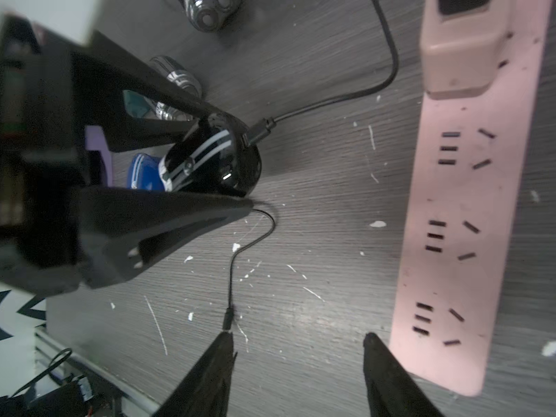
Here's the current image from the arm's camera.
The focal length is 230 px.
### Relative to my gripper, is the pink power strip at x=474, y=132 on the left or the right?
right

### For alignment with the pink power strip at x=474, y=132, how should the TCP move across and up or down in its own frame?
right: 83 millimeters, up: 68 millimeters

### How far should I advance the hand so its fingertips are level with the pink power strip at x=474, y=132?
about 57 millimeters

